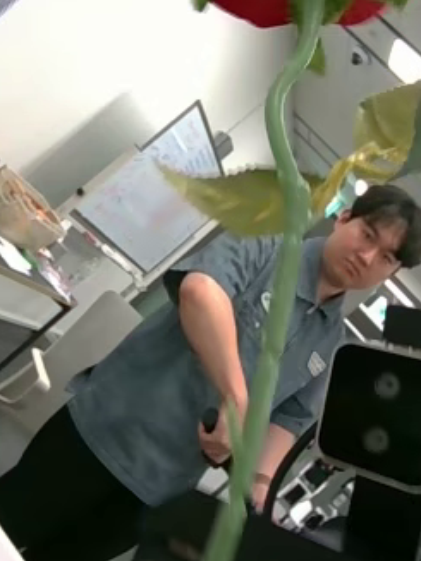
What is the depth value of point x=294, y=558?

~0.19 meters

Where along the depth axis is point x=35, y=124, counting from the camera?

~3.39 meters

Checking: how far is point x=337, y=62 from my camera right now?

~4.63 meters

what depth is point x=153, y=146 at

~3.99 meters

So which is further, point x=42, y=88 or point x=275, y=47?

point x=275, y=47

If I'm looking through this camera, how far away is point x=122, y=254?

~4.80 meters

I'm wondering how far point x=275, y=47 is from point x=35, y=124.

~2.07 meters

